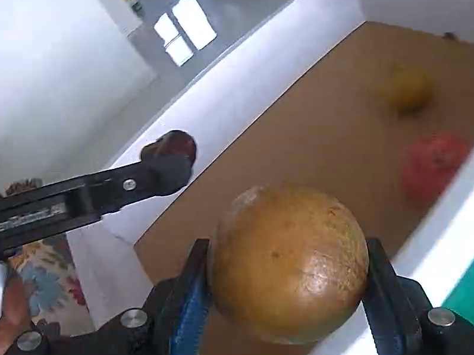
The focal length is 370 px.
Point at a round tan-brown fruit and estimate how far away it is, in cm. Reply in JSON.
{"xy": [290, 264], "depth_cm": 9.0}
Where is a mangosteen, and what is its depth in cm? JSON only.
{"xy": [174, 145], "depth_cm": 18.2}
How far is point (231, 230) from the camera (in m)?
0.099
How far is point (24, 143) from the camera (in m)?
1.698
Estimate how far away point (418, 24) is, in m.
0.427
